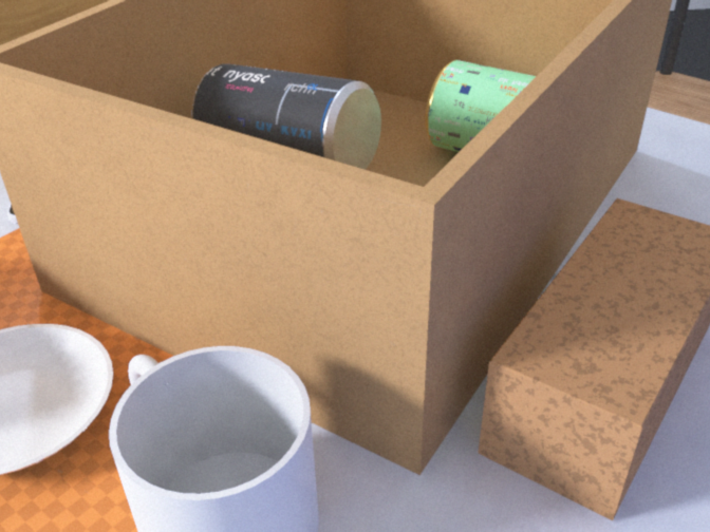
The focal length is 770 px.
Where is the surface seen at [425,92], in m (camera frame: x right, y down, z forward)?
(0.068, -0.168, 0.743)

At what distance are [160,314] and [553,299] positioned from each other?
0.752 feet

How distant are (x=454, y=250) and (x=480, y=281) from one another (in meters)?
0.054

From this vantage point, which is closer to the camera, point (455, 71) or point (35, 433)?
point (35, 433)

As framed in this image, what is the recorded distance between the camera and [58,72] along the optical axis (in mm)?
476

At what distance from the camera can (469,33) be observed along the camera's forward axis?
685 millimetres

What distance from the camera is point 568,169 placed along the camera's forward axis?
476 millimetres

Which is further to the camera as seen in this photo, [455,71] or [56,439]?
[455,71]

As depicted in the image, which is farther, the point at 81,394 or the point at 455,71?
the point at 455,71

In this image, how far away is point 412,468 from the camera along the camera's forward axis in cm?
40.5

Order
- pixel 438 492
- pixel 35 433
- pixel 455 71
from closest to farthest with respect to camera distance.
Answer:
pixel 438 492 → pixel 35 433 → pixel 455 71

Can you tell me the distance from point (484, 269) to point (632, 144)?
1.047 feet

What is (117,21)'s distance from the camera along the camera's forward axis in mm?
504

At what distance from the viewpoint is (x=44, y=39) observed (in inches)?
18.12

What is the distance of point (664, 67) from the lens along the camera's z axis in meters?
1.816

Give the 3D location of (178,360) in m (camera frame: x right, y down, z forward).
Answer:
(-0.084, 0.045, 0.362)

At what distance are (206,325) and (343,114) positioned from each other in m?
0.158

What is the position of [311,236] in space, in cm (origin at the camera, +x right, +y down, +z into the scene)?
(-2.0, -1.3, 34.9)

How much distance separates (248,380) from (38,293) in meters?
0.232

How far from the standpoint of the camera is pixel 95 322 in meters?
0.505

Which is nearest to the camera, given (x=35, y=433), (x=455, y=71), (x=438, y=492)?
(x=438, y=492)

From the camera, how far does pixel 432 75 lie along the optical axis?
0.728 meters

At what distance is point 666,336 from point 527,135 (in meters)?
0.121
